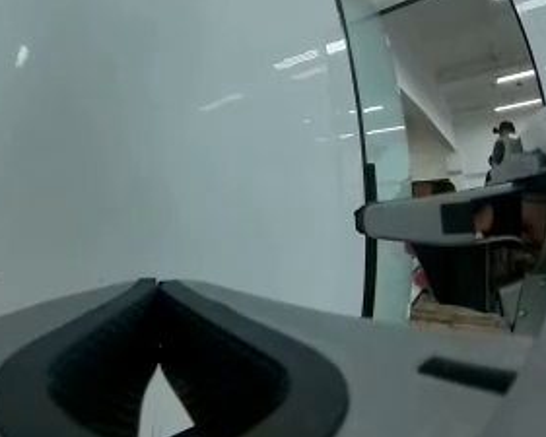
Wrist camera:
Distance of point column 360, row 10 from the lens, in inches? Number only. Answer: 63.8
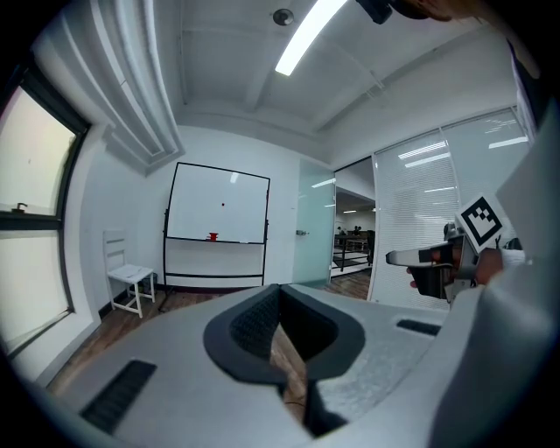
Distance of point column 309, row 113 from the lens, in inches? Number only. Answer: 98.4
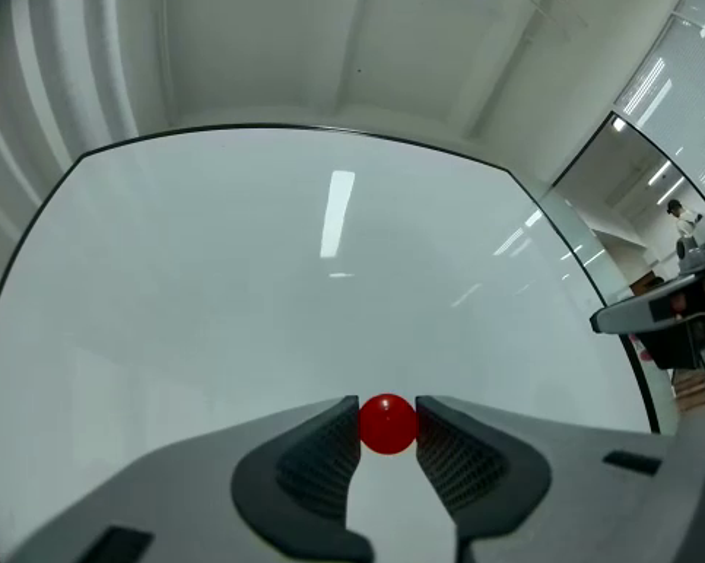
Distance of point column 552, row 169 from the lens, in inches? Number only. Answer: 57.6
